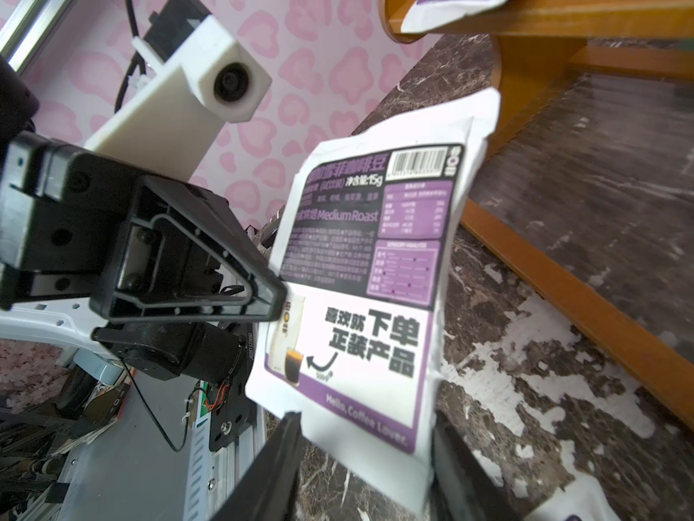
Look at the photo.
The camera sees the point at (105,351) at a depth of 30.8 cm.
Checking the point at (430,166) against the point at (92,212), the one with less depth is the point at (430,166).
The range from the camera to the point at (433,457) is 8.3 cm.
